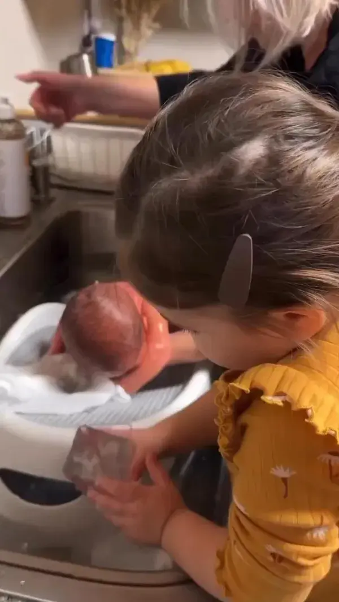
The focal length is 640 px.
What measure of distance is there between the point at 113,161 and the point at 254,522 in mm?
679

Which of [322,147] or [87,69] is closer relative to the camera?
[322,147]

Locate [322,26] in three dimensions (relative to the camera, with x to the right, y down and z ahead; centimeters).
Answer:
(15, -27, 63)

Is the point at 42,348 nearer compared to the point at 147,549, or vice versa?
the point at 147,549

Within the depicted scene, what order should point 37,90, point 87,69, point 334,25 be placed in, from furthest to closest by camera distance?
point 87,69, point 37,90, point 334,25

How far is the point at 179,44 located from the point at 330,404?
1319mm

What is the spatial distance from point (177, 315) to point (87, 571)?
0.20m

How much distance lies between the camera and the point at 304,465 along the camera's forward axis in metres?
0.37

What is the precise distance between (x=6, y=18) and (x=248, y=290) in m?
0.89

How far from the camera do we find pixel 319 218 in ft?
1.14

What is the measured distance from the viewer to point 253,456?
384mm

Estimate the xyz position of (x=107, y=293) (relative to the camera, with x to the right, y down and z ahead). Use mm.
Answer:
(-66, -8, 669)

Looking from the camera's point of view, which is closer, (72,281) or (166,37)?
(72,281)

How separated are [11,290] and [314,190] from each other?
1.72ft

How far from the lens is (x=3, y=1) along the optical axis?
3.36ft

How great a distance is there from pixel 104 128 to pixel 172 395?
474mm

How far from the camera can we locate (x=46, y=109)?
78 centimetres

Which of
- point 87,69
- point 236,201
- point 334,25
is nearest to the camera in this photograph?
point 236,201

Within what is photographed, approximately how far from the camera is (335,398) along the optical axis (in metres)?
0.38

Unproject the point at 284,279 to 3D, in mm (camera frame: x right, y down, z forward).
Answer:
(64, -12, 356)

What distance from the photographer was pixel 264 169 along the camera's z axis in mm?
337

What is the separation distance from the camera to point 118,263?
457 millimetres

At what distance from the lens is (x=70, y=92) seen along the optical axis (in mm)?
777
